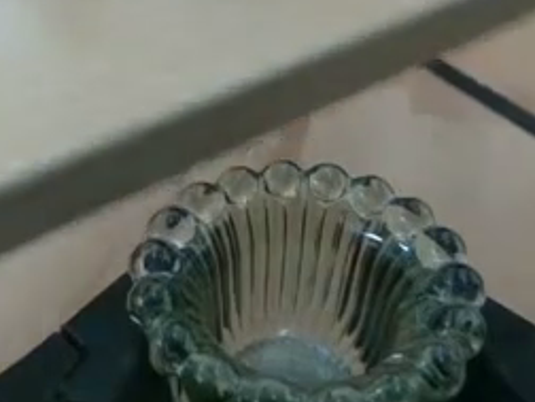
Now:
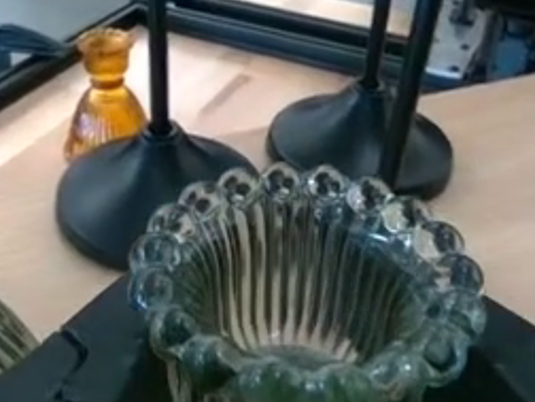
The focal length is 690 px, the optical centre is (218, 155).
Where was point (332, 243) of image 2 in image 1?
moved
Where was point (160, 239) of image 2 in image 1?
on the gripper
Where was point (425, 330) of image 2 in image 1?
on the gripper
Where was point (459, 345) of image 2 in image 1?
on the gripper
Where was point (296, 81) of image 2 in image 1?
out of view
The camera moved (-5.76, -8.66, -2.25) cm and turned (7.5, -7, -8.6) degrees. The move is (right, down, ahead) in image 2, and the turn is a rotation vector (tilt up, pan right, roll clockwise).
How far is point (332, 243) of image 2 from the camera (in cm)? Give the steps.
Same point in image 1: it moved, so can't triangulate
Depth ≈ 11.1 cm
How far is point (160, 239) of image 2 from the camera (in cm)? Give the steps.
Same point in image 1: it moves with the camera, so can't triangulate
Depth ≈ 9.8 cm
